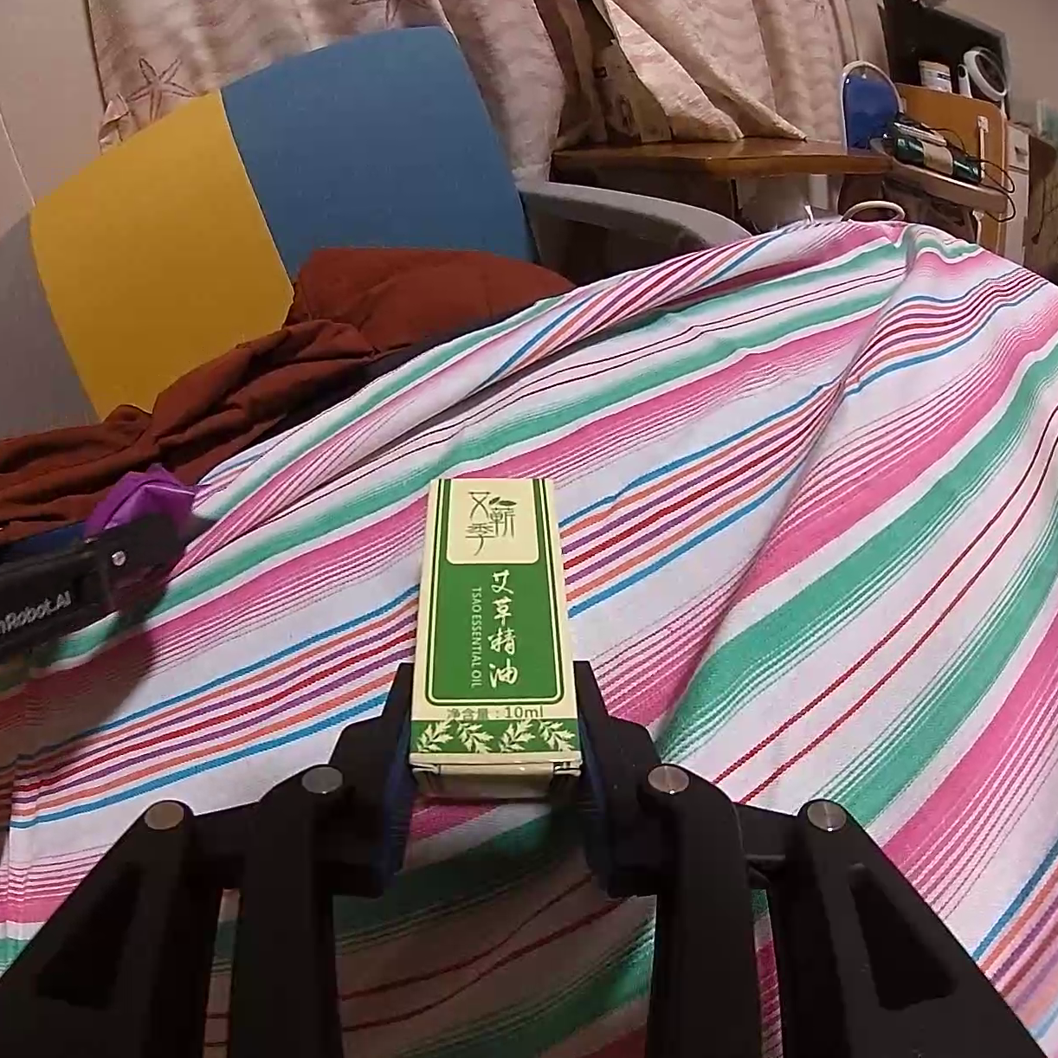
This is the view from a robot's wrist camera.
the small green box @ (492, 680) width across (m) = 0.03
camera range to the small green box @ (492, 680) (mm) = 97
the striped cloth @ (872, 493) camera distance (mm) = 131
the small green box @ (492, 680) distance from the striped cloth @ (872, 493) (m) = 0.13
